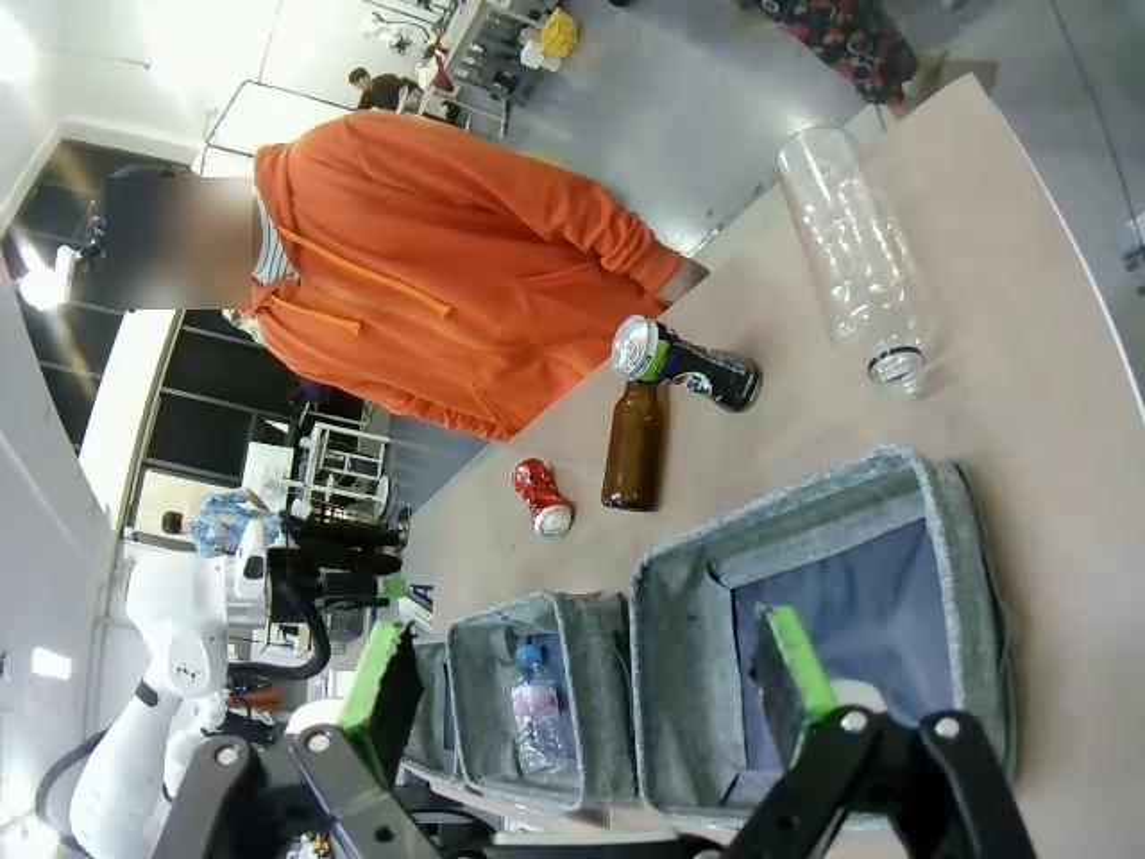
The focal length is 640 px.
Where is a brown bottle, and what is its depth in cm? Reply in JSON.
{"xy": [630, 487], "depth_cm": 66.3}
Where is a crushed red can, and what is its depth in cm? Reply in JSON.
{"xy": [550, 510], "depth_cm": 81.3}
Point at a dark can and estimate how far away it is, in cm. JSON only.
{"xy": [650, 353], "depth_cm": 51.8}
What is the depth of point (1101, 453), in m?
0.288
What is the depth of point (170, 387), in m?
5.475
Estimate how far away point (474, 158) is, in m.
0.780
